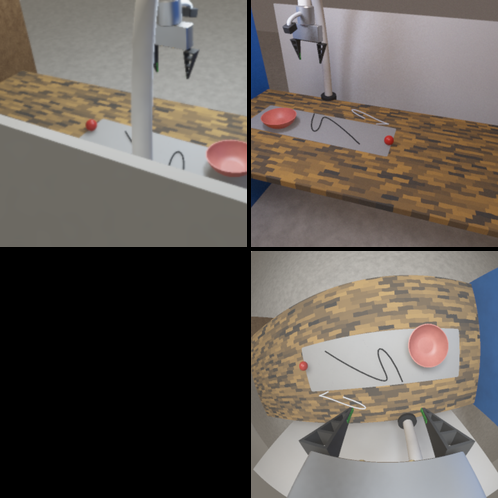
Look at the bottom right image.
Q: Would the hand remain short of the bowl following a 0.15 m forward move along its axis?
A: yes
Q: Could you estimate how far the ball is from the fingertips of the gripper?
A: 0.443 m
Q: How do I reposition the tool tip sideways and up or down so it's aimed at the bowl?
A: 0.158 m to the right / 0.071 m up
